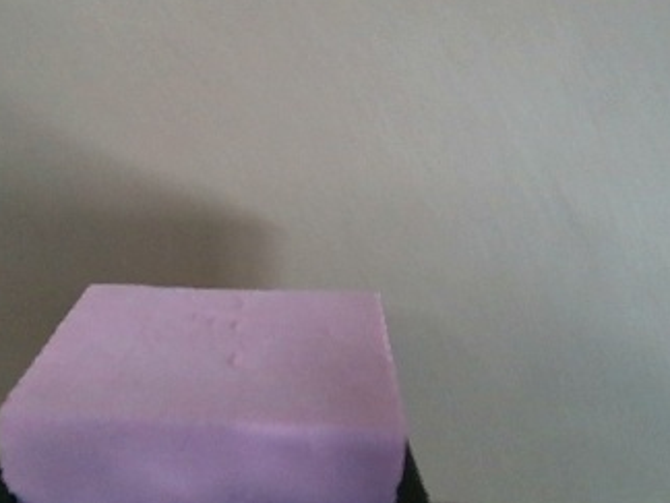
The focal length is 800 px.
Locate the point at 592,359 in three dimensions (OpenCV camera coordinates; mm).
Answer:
(73, 30, 241)

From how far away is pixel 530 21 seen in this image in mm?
210

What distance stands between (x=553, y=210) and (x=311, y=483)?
0.13m

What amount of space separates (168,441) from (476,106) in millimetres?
131

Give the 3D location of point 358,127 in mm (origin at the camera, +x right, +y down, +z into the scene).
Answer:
(6, -33, 210)

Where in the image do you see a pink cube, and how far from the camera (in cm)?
(199, 450), 12.1 cm

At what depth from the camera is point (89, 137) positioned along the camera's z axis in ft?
0.66

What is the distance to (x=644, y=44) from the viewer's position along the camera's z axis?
0.22 metres

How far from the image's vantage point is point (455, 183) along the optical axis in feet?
0.72

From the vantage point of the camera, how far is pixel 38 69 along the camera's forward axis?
0.632 ft

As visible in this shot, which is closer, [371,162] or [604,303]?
[371,162]

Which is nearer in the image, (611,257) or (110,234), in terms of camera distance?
(110,234)

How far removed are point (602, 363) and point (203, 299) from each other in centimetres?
13.1

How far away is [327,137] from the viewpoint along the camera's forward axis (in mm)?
210

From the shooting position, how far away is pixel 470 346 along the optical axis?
234 millimetres

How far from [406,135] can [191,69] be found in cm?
5.9

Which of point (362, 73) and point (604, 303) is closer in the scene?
point (362, 73)

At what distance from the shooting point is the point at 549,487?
0.25 meters
